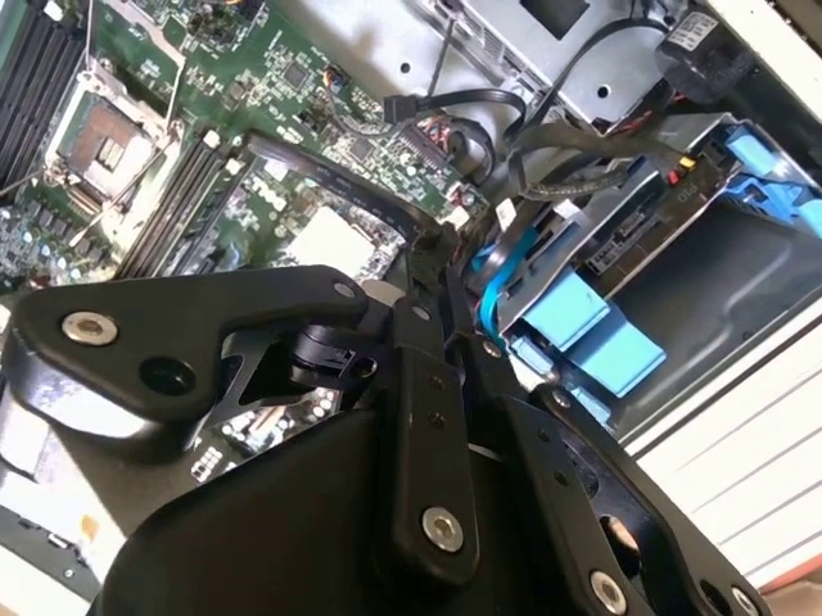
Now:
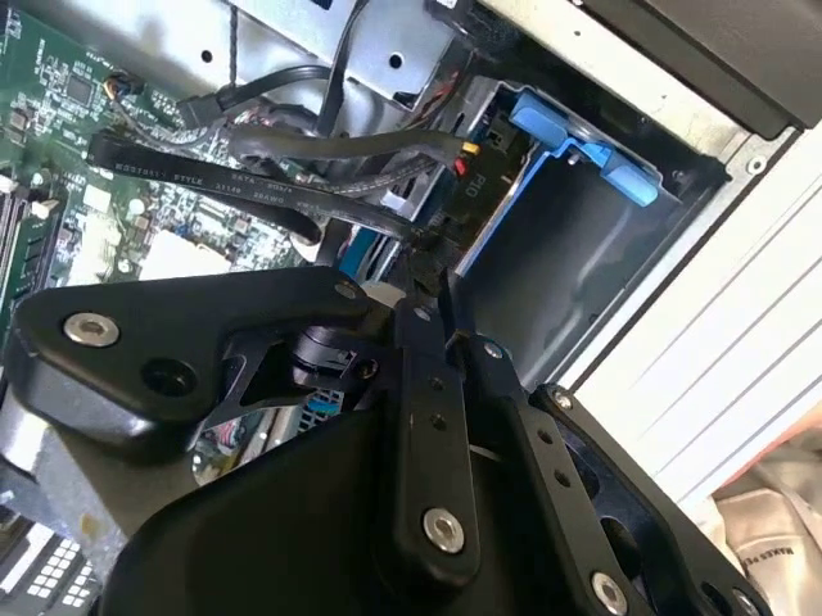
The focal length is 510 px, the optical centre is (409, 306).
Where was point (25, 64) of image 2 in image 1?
[259, 48]
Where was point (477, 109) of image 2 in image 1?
[695, 133]
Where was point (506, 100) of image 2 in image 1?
[719, 131]
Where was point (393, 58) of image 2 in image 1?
[602, 89]
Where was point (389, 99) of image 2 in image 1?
[587, 122]
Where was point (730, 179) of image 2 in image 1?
out of view
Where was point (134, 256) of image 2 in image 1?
[290, 223]
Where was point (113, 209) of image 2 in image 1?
[288, 179]
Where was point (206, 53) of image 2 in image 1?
[405, 65]
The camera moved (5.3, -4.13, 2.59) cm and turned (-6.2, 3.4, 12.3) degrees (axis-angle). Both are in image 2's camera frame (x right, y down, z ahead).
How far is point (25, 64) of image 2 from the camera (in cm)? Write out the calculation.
Match in image 1: (259, 48)
Lens distortion: small
Without the rotation = (259, 48) rotated by (6.2, -3.4, -12.3) degrees = (153, 13)
Parallax in x = 153 − 25 = 128 px
Pixels from centre = 153 − 409 = -256 px
Depth = (focal length × move right − pixels from centre × move ahead) ÷ parallax = (510 × 5.3 − (-256) × 2.59) ÷ 128 = (2703 − (-663.04)) ÷ 128 = 3366.04 ÷ 128 = 26.3 cm
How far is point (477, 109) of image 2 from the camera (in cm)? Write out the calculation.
Match in image 1: (695, 133)
Lens distortion: small
Without the rotation = (695, 133) rotated by (6.2, -3.4, -12.3) degrees = (620, 19)
Parallax in x = 620 − 477 = 143 px
Pixels from centre = 620 − 409 = 211 px
Depth = (focal length × move right − pixels from centre × move ahead) ÷ parallax = (510 × 5.3 − 211 × 2.59) ÷ 143 = (2703 − 546.49) ÷ 143 = 2156.51 ÷ 143 = 15.1 cm
